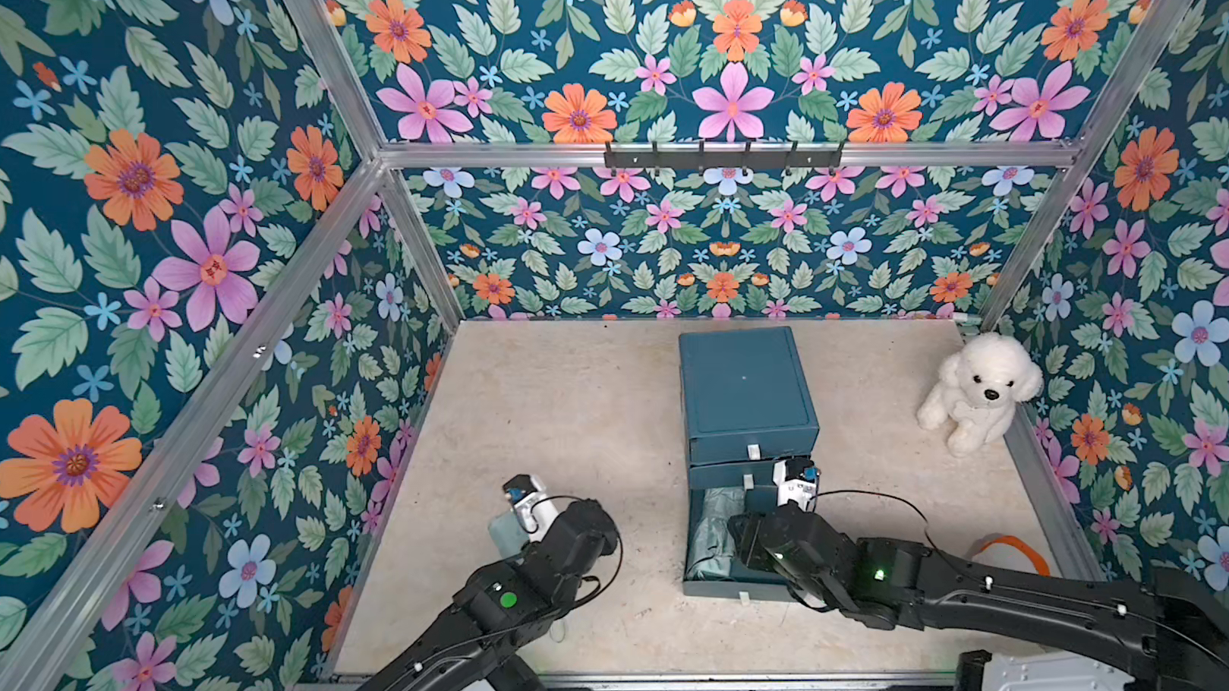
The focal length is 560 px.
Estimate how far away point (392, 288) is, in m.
1.038
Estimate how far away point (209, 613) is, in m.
0.653
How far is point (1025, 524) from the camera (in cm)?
94.3
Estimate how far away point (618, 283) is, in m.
1.187
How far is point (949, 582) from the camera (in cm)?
52.3
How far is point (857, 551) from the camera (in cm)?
60.6
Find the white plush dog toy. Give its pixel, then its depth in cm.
(981, 387), 90.6 cm
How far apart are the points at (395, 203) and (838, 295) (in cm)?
89.1
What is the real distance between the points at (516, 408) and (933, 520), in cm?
78.8
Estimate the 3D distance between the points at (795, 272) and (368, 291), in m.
0.809
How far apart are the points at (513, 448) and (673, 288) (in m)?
0.465
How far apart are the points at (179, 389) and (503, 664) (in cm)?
47.2
